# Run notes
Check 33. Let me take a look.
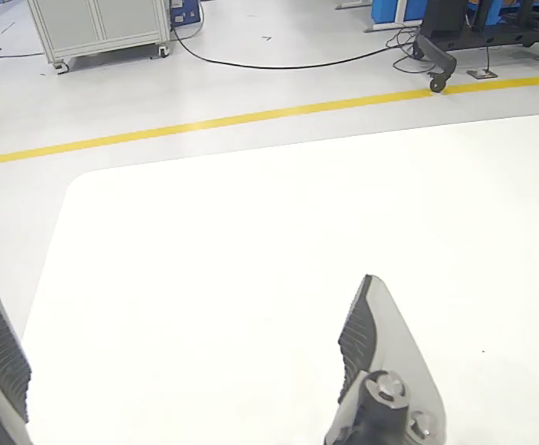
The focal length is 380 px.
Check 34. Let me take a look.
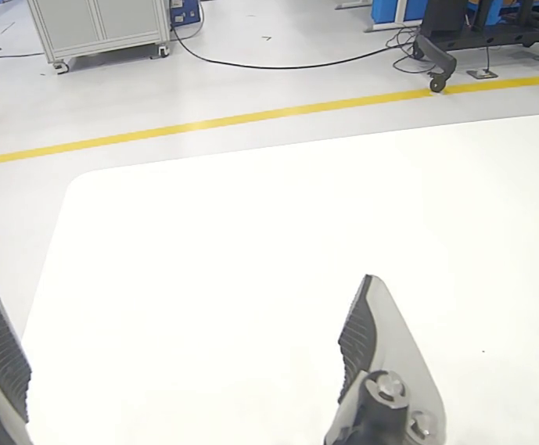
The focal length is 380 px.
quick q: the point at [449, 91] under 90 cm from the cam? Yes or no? no
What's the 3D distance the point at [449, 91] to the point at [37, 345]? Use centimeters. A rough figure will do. 235 cm
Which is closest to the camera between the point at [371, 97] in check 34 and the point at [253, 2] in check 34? the point at [371, 97] in check 34
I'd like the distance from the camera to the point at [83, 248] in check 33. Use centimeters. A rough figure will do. 33 cm
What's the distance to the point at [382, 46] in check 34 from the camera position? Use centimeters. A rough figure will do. 274 cm
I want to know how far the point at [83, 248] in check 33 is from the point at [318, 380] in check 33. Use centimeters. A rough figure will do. 24 cm
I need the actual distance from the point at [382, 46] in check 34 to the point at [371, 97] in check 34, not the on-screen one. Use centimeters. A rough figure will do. 77 cm
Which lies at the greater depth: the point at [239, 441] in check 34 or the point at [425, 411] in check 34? the point at [239, 441] in check 34
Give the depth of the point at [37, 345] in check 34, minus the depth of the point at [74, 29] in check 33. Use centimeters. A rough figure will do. -231 cm
